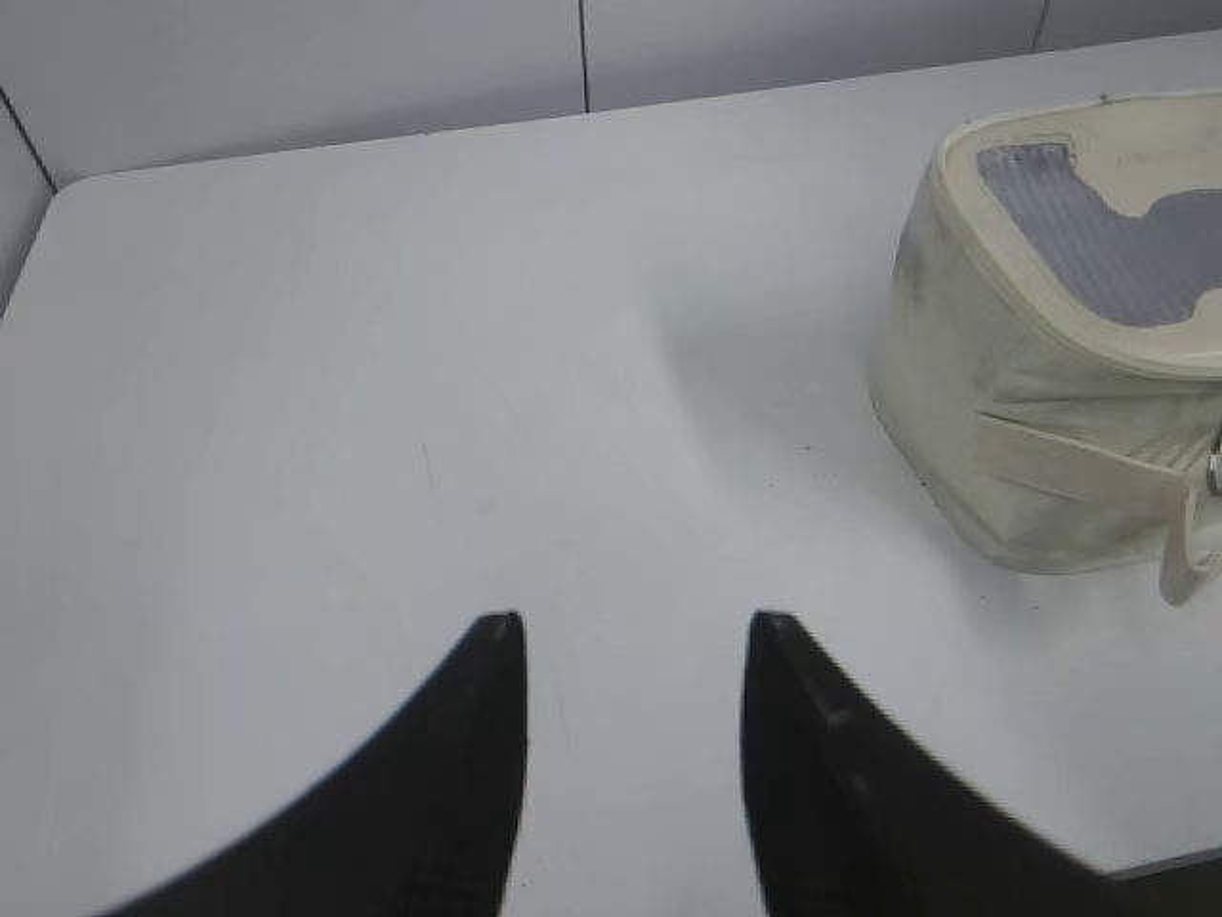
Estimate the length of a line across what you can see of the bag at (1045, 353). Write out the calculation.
Physical span ≈ 19.7 cm
Opposite edges: (1045, 109), (1045, 574)
Span in pixels = 574 - 109 = 465 px
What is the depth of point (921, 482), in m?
0.456
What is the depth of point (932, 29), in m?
0.731
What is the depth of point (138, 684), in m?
0.407
